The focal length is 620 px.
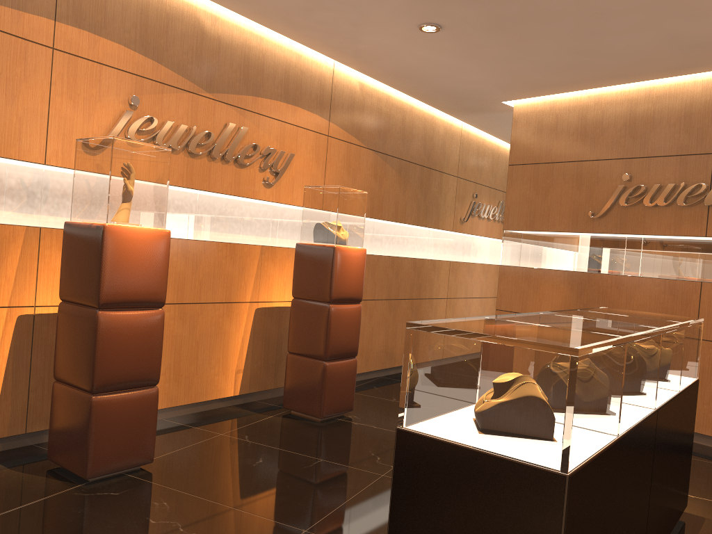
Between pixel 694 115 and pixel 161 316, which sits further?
pixel 694 115

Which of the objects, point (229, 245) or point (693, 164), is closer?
point (229, 245)

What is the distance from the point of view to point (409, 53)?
5652 millimetres

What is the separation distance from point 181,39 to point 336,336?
266 cm

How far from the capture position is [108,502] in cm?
333

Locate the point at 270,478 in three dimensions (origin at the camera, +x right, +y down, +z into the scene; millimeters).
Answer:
(-532, 1323, 3854)

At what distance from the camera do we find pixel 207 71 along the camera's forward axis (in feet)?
16.2

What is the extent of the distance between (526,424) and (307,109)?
4.60 metres

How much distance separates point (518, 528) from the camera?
189 centimetres

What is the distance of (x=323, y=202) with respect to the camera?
207 inches

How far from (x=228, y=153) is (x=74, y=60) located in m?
1.38

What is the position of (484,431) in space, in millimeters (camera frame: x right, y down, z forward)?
(413, 527, 1976)

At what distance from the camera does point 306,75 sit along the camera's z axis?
5.87 meters

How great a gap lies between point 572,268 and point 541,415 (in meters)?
4.90

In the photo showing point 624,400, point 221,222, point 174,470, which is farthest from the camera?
point 221,222

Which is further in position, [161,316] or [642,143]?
[642,143]

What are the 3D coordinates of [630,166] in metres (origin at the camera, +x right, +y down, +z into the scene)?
(2.69, -0.98, 6.04)

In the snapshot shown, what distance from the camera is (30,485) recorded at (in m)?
3.46

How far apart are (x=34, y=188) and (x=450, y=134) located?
550 centimetres

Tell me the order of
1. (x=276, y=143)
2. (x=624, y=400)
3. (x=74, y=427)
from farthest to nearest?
(x=276, y=143) > (x=74, y=427) > (x=624, y=400)

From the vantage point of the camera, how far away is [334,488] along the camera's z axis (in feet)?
12.4

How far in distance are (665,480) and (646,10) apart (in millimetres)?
3153

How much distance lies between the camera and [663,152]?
582 cm
